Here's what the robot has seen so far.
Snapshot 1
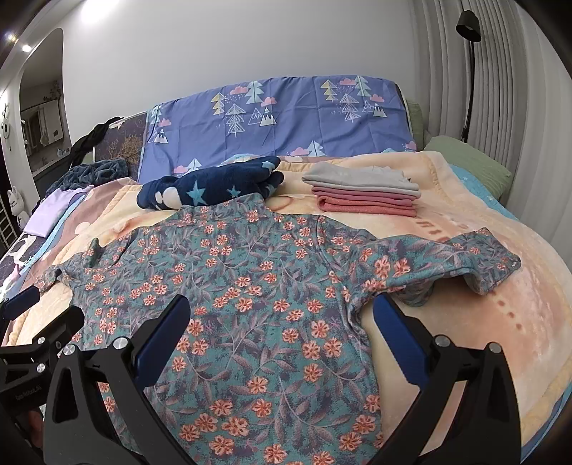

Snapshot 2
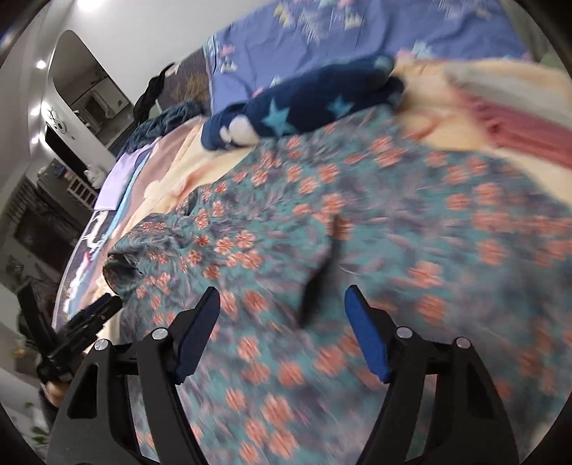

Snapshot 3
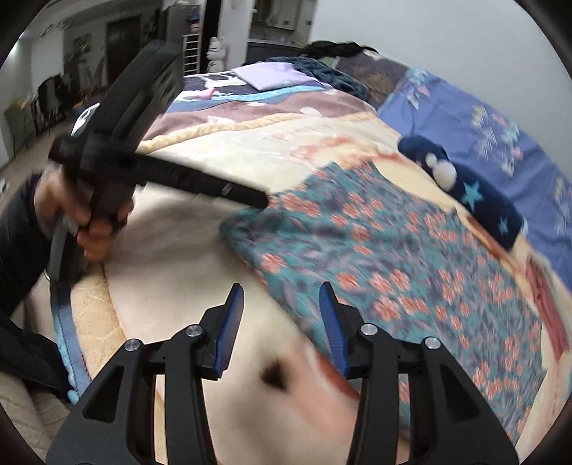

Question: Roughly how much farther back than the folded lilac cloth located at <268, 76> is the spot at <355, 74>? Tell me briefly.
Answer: The spot at <355, 74> is farther by 32.0 cm.

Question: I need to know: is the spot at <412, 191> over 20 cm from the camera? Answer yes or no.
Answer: yes

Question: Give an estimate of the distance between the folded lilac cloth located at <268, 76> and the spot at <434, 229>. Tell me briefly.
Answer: ~81.2 cm

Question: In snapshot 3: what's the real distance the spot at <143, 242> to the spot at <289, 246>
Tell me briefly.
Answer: ~14.0 cm

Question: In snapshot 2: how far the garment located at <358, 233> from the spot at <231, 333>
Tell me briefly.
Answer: Around 12.7 cm, point to point.

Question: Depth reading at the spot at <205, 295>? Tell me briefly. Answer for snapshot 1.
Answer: Close to 26.2 cm.

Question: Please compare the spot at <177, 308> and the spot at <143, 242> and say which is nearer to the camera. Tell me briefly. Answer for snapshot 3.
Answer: The spot at <177, 308>, I think.

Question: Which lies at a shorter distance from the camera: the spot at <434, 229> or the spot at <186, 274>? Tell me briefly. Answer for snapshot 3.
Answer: Pretty sure it's the spot at <186, 274>.

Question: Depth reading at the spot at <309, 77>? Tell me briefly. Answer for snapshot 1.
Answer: Looks like 96.6 cm.

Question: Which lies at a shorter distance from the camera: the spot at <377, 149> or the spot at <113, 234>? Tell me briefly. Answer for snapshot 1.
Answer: The spot at <113, 234>, I think.

